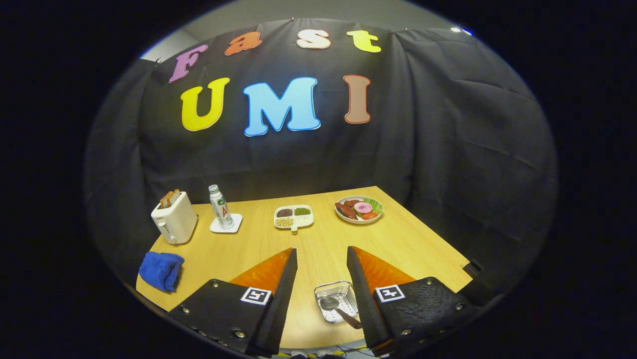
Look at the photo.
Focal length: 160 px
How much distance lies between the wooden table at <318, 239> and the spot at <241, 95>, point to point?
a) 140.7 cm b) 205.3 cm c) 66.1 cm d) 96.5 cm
d)
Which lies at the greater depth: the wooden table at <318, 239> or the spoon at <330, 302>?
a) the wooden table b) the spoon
a)
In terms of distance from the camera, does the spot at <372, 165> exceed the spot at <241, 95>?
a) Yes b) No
a)
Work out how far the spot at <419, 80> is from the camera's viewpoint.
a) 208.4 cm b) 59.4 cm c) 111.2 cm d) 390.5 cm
b)
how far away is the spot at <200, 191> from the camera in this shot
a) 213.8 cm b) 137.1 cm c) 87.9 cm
c)
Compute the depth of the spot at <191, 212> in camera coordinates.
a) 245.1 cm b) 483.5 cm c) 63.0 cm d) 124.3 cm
c)
